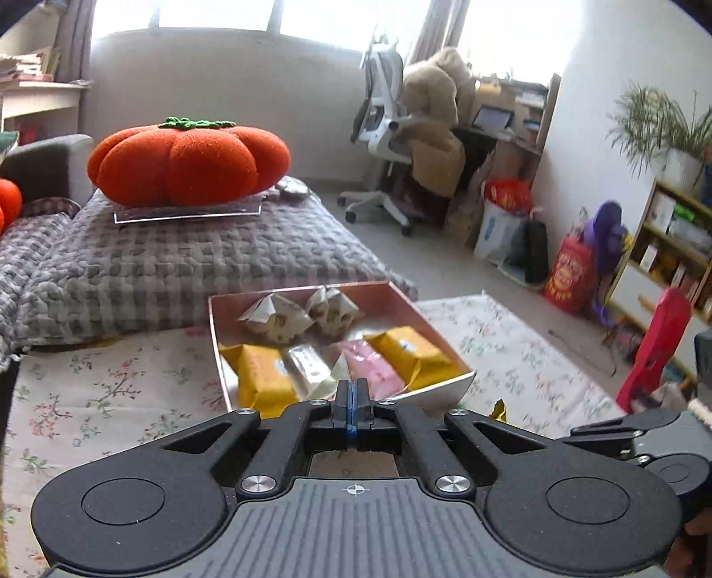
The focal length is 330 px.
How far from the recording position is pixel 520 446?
0.246ft

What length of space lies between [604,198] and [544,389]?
1.44 m

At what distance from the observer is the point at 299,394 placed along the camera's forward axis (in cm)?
30.8

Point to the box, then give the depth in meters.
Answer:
[450, 385], 0.322 meters

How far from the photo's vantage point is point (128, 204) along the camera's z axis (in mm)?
393

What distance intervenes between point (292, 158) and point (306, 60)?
0.71m

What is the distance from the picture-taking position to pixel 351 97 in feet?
6.58

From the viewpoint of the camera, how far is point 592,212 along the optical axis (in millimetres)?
1333

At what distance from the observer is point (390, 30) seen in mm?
1325

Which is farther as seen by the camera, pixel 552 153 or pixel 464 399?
pixel 552 153

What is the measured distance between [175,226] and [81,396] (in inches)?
11.14

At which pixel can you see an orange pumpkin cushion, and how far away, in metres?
(187,165), 0.380 metres

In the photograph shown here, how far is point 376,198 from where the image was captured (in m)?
1.92

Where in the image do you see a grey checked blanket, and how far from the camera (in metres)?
(178,267), 0.361 metres

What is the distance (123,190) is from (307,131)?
1.96 metres

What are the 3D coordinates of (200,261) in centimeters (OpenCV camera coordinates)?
(-19.4, -5.7, 37.9)

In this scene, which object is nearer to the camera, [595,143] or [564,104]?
[595,143]

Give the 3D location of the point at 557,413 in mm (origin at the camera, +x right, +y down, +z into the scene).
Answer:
(272, 144, 374)

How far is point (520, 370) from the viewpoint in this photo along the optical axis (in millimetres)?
442

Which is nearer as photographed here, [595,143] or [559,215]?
[595,143]
